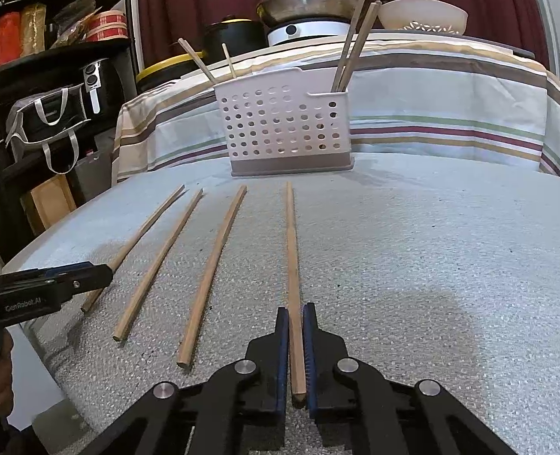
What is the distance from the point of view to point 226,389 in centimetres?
6.2

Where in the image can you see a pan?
(304, 1)

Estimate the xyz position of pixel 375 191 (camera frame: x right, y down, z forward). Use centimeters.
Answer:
(9.7, -3.8, 25.7)

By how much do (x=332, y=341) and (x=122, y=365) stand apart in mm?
117

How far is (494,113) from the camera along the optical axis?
1.077 feet

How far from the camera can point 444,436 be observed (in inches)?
1.47

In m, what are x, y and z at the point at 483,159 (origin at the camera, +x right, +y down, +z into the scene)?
(0.386, -0.143, 0.381)

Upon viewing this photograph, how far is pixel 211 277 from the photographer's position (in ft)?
0.555

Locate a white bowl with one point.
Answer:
[423, 14]

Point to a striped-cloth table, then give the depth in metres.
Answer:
[441, 102], 0.380 metres

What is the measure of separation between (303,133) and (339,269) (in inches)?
9.06

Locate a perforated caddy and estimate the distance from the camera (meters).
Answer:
[282, 127], 0.335 meters

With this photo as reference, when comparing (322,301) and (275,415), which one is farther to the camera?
(322,301)

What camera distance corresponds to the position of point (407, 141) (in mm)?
447

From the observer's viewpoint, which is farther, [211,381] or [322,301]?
[322,301]

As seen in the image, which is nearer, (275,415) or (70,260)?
(275,415)

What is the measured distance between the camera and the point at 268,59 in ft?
1.633

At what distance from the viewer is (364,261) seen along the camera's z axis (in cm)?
16.0

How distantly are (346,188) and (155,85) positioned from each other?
2.755ft

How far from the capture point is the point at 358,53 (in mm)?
247

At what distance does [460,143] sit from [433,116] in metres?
0.075
